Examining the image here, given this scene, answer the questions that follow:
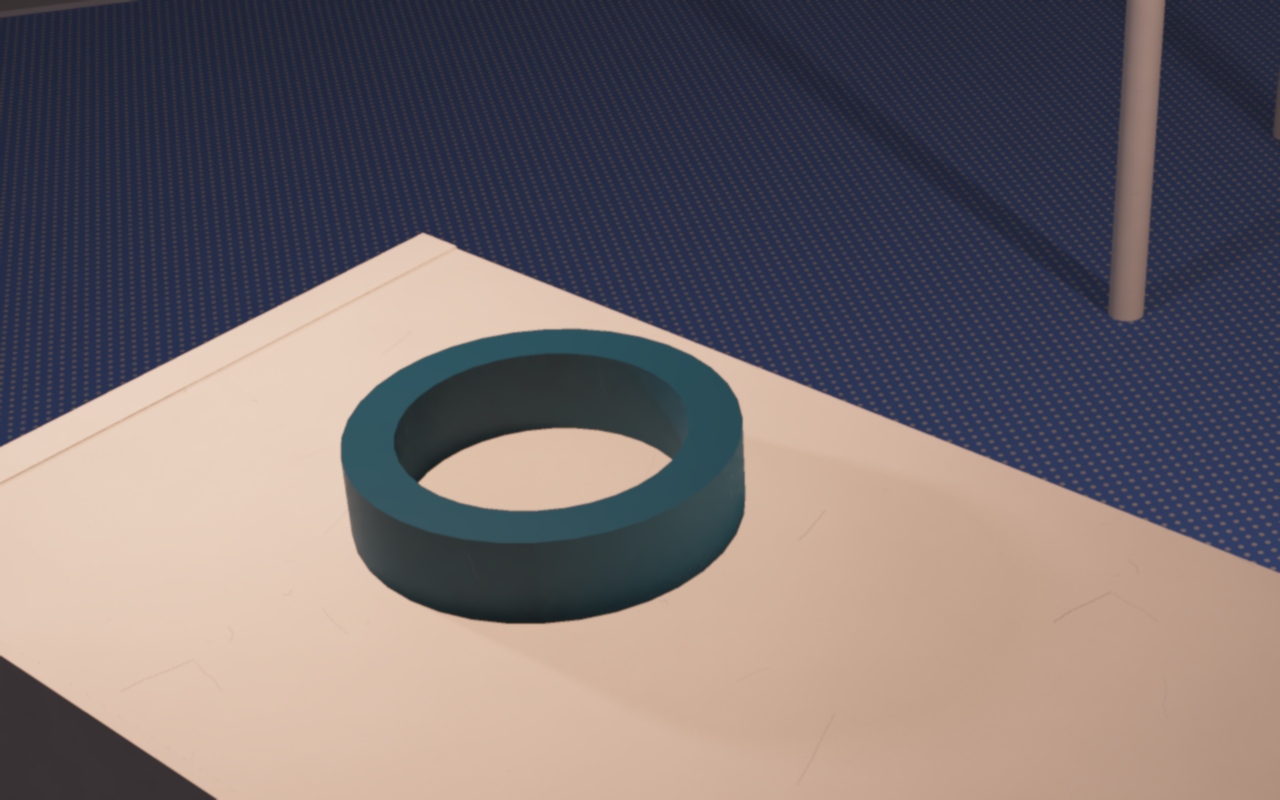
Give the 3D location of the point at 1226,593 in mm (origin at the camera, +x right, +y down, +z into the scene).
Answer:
(141, 47, 544)

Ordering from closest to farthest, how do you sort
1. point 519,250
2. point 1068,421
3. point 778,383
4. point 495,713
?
point 495,713 < point 778,383 < point 1068,421 < point 519,250

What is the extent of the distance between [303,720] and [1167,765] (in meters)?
0.195

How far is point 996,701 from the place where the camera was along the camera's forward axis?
1.687 ft

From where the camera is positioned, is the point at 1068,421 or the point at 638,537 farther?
the point at 1068,421

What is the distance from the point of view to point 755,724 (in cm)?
51.2

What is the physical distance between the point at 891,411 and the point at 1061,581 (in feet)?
3.824

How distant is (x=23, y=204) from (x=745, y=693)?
67.61 inches

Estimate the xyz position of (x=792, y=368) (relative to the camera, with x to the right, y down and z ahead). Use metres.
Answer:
(0.120, -0.025, 1.776)

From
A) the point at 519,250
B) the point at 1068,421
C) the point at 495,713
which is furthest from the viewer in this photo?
the point at 519,250

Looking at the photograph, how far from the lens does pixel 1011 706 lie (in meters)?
0.512

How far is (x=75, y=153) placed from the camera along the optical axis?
2204mm

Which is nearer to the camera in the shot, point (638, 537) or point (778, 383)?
point (638, 537)

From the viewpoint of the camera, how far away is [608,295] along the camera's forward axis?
1896 mm

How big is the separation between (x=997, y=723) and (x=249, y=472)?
222mm

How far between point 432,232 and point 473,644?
1493mm

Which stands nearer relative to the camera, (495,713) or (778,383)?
(495,713)

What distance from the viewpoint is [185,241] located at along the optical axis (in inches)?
79.77

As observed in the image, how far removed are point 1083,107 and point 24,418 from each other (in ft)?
3.387

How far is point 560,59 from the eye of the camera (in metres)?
2.339

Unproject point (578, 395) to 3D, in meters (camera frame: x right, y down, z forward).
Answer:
(-0.017, -0.001, 0.619)

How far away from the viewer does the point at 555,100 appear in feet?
7.381

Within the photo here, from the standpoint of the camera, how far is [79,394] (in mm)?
1803
